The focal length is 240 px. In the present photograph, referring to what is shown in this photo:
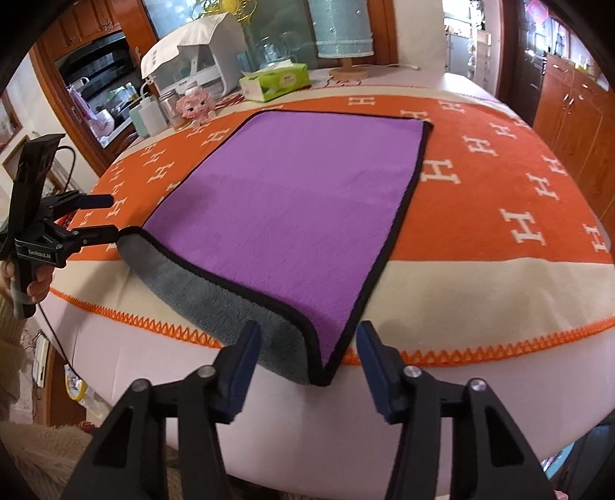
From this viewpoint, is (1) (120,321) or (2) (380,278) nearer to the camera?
(2) (380,278)

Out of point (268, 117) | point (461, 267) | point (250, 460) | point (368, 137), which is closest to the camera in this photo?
point (250, 460)

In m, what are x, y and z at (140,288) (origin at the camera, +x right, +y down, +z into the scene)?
(-0.183, 0.026, 0.209)

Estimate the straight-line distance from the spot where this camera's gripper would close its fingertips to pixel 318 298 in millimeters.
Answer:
38

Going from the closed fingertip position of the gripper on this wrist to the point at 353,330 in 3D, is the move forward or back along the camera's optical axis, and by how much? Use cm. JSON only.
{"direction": "forward", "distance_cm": 2.0}

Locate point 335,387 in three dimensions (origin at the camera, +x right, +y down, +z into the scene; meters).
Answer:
(0.018, 0.079, 0.135)

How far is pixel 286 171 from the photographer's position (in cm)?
24.8

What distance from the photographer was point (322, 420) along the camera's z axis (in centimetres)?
12.5

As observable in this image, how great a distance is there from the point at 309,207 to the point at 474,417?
19.9cm

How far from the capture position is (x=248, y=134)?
0.32 m

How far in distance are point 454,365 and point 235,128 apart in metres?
0.46

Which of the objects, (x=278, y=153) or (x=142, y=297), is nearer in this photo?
(x=142, y=297)

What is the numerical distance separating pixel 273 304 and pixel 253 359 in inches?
2.19

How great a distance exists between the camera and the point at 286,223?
20.7cm

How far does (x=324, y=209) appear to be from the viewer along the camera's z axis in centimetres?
20.7

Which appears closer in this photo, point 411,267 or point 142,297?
point 411,267

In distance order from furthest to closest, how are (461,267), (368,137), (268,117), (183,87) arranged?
1. (183,87)
2. (268,117)
3. (368,137)
4. (461,267)

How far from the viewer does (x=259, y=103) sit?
420 mm

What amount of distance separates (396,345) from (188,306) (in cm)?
16.0

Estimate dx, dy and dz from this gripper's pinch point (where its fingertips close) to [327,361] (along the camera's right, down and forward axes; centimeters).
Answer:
(1.1, 2.5, 1.0)

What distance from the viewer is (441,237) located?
174 mm

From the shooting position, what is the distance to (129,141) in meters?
1.13

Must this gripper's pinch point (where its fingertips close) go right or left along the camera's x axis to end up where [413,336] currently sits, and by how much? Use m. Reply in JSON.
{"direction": "right", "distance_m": 0.069}

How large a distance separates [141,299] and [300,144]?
262 mm

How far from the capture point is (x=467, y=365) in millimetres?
121

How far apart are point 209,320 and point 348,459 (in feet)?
0.45

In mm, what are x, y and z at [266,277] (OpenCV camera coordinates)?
(-32, 10, 181)
